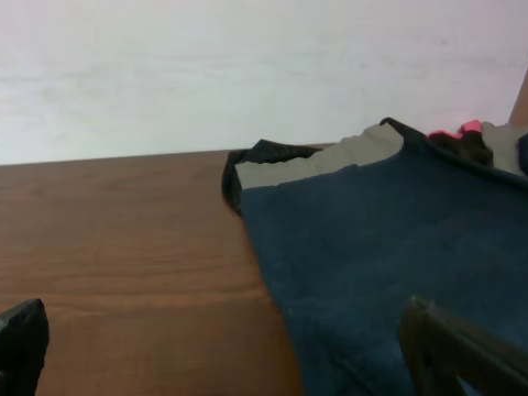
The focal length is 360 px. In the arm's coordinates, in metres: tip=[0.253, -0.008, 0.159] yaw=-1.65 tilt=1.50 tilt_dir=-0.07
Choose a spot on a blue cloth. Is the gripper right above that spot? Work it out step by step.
Blue cloth: pixel (425, 224)
Spot straight below the gripper: below the picture
Error right in the picture ≈ 0.200 m
Error up in the picture ≈ 0.242 m
Picture right, in the arm's axes = (cos(yaw), sin(yaw)) = (cos(-1.65), sin(-1.65)) = (-0.079, -0.997)
Picture up, in the arm's axes = (-sin(yaw), cos(yaw)) = (0.997, -0.079)
Move = error right * picture right + error up * picture up = 0.200 * (-0.079, -0.997) + 0.242 * (0.997, -0.079) = (0.225, -0.219) m
Target = tip + move = (0.253, -0.008) + (0.225, -0.219) = (0.478, -0.227) m
Length of the move = sqrt(0.225^2 + (-0.219)^2) = 0.314 m
Lined up (within 0.02 m)? 0.314 >= 0.02, so no
